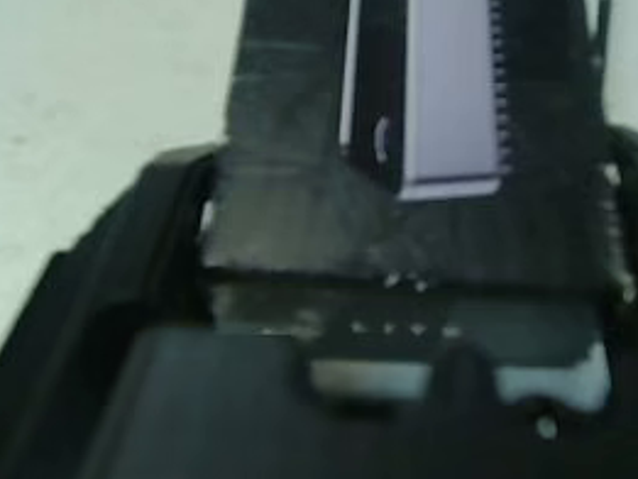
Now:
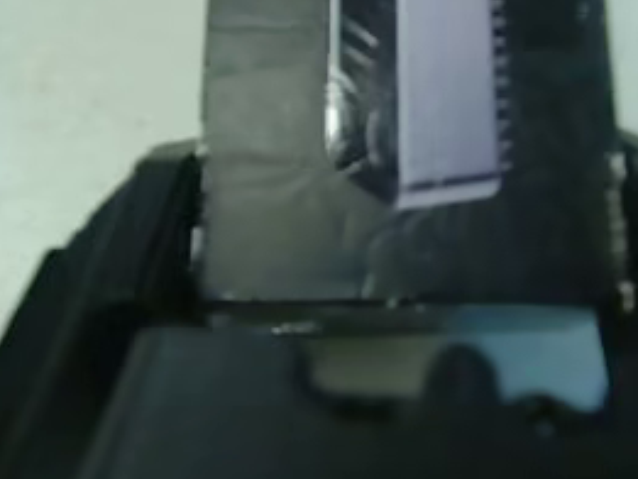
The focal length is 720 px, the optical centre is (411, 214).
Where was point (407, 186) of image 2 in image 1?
moved
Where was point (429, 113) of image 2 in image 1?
moved
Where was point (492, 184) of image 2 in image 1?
moved
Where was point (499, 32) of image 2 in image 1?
moved
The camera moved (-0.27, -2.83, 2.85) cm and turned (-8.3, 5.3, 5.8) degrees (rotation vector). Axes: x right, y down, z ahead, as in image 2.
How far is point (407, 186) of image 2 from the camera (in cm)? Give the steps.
Same point in image 1: it moved, so can't triangulate
Estimated depth ≈ 9.7 cm
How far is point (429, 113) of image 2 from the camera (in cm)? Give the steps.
Same point in image 1: it moved, so can't triangulate
Estimated depth ≈ 10.0 cm
